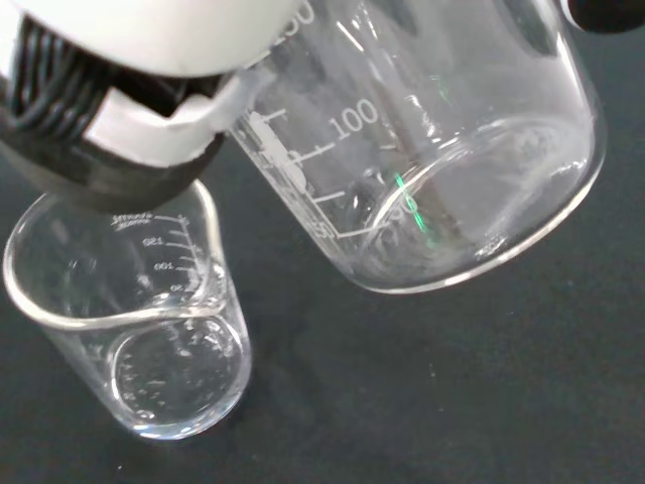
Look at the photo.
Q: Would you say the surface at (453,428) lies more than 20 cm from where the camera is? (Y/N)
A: Y
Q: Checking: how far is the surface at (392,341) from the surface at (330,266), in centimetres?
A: 5.2 cm
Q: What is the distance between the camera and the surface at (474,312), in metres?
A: 0.291 m
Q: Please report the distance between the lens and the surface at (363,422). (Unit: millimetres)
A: 261 mm
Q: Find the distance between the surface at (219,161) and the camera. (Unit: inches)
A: 14.2 in
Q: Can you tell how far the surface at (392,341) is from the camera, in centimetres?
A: 28.4 cm
